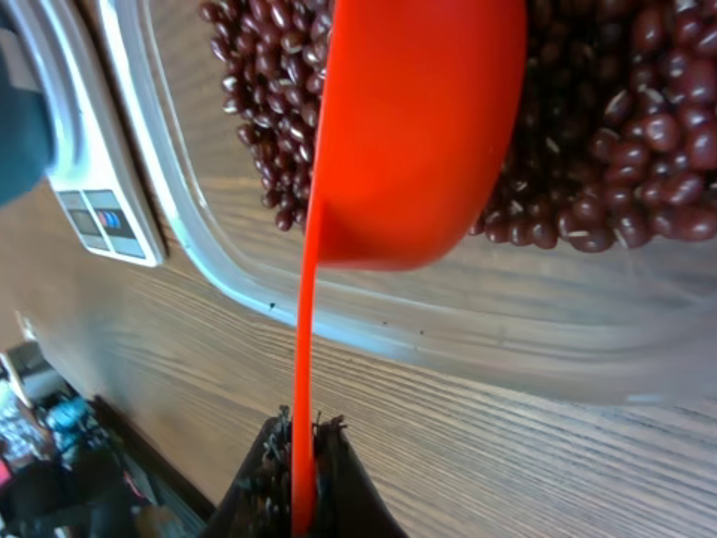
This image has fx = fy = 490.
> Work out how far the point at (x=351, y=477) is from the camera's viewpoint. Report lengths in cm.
6.9 centimeters.
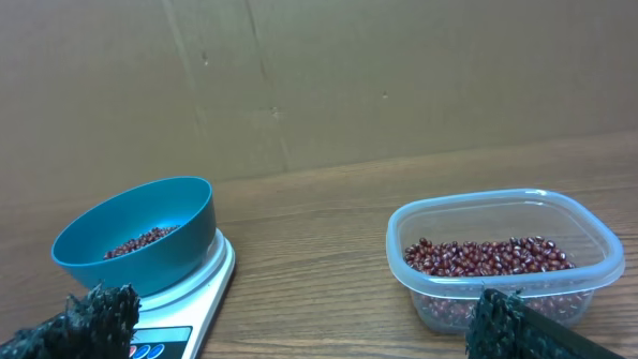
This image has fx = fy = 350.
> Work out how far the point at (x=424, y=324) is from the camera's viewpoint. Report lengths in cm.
30.3 centimeters.
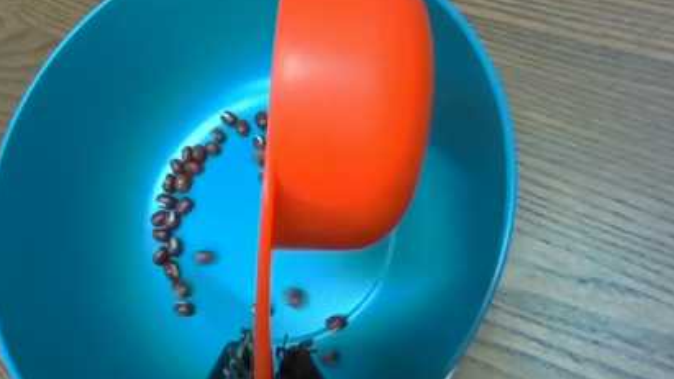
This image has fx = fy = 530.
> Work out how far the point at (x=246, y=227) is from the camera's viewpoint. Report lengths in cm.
21.3 centimeters.
